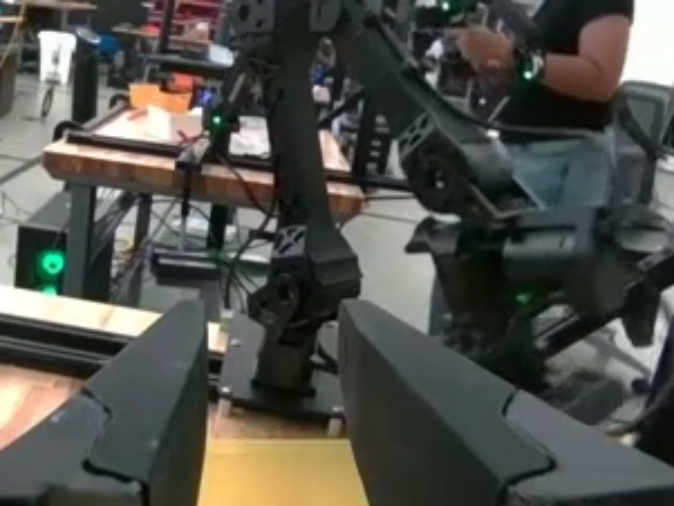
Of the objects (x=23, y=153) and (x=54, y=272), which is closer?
(x=54, y=272)

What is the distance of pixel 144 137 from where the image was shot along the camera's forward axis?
1.892 metres

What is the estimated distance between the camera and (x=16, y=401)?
644mm

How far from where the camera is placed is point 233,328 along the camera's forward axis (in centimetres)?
82.7

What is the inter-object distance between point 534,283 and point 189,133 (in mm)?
1567

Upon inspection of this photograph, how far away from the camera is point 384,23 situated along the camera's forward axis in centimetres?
62.7

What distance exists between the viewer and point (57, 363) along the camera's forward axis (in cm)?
70.3

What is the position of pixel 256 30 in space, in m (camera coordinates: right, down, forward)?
(-0.076, -0.209, 0.665)

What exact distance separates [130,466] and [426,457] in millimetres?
33

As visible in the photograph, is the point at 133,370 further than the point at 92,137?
No

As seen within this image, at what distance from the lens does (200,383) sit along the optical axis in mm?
85

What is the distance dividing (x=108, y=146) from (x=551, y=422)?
186.9 centimetres

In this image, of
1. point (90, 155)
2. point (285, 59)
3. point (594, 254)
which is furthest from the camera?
point (90, 155)

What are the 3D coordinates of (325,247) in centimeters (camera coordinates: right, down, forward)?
(-1.3, -0.6, 68.3)

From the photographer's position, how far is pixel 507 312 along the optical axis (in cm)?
59.6

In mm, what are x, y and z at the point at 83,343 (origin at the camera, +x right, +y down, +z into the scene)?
(-268, 97, 743)

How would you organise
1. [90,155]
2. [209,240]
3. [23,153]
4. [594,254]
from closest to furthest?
1. [594,254]
2. [90,155]
3. [209,240]
4. [23,153]

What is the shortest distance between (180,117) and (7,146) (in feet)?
10.982

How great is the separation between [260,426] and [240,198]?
1092 millimetres

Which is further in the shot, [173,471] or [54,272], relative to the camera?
[54,272]

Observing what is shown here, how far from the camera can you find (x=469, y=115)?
62.2 centimetres

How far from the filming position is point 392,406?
0.086m

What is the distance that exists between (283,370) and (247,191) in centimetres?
103.9
